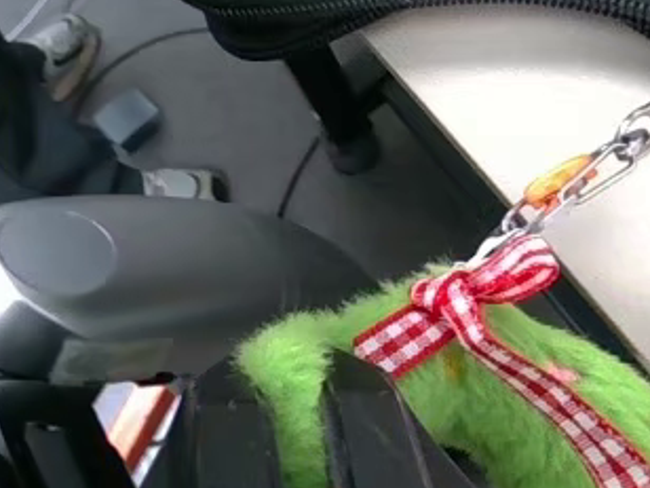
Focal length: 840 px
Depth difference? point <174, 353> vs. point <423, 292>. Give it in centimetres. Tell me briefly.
In this image, point <174, 353> is behind point <423, 292> by roughly 26.5cm.
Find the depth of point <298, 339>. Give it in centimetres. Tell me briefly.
Relative to the camera, point <298, 339> sits at a depth of 9.9cm.
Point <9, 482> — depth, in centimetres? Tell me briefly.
Seen from the camera, point <9, 482> lies at a depth of 20.0cm.
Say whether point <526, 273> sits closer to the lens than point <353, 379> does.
no
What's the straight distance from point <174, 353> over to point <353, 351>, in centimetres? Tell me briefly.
Between point <174, 353> and point <353, 351>, the distance is 29.0cm.
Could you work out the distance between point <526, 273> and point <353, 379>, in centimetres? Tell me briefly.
The straight-line distance between point <526, 273> and point <353, 379> is 3.7cm.
